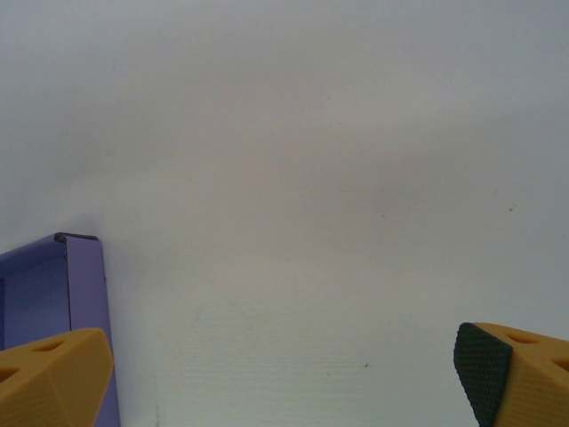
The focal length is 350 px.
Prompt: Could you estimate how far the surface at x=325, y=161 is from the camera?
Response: 10 in.

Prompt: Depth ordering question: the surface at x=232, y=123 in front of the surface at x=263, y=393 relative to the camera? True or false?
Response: False.

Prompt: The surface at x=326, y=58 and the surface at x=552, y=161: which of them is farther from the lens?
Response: The surface at x=326, y=58.

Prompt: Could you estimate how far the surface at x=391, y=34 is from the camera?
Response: 11 in.

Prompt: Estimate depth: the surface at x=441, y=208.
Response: 9 in.

